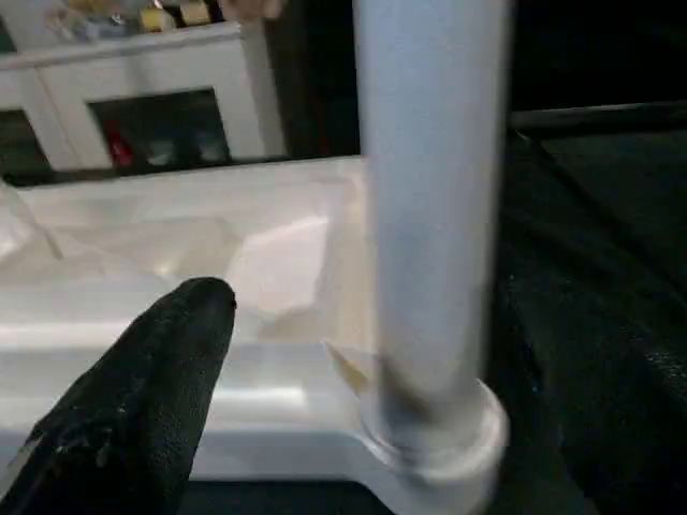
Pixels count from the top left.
Check: the point at 525,438 nearer than 10 cm to camera?
Answer:
No
Range to the point at 589,269? Answer in a sentence.
Answer:
It's 27.0 cm away.
As seen in the photo, which lies farther from the camera: the point at 544,455 or the point at 663,317? Answer in a sentence.
Answer:
My answer is the point at 663,317.
Distance, the point at 525,438 to the point at 663,317? Tell me briefly.
Answer:
approx 11.5 cm
Quick check: how far is the point at 544,455 from the point at 589,269? Tell me briefly.
Answer:
Roughly 14.7 cm in a straight line.
